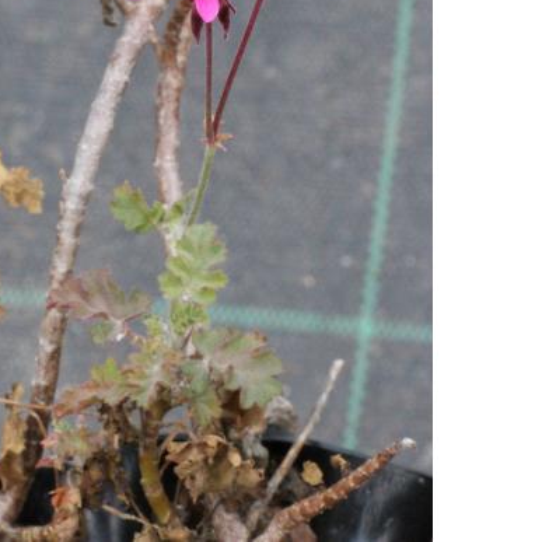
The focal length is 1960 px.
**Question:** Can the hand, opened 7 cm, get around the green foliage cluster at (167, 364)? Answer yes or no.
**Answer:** yes

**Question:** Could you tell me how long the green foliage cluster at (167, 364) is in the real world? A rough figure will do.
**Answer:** 8 cm

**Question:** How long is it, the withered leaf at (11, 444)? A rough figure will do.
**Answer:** 3 cm

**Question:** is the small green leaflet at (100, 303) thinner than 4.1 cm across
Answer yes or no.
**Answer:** yes

